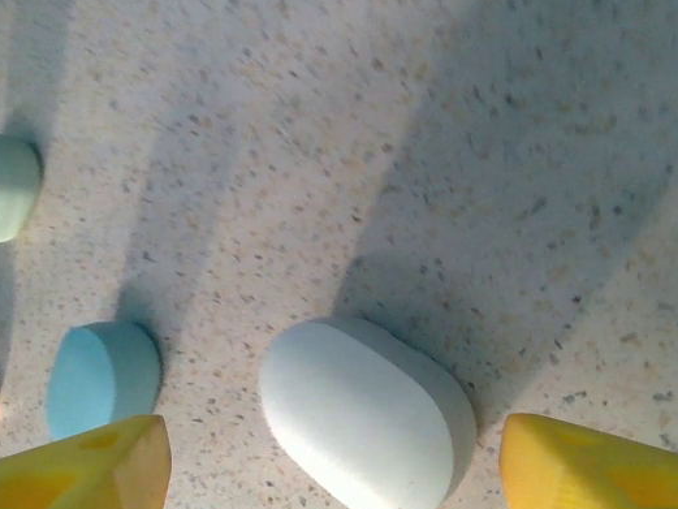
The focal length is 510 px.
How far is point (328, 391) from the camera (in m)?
0.129
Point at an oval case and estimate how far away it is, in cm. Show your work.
Position in the image: (367, 417)
Edge pixels: (273, 341), (456, 486)
Size in the image = sqrt((456 - 273)^2 + (486 - 341)^2) = 233 px
Real size ≈ 5.8 cm
Depth = focal length * real size / size in the image = 510 * 5.8 / 233 = 12.7 cm
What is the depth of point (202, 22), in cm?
18.6
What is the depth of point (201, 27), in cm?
18.6
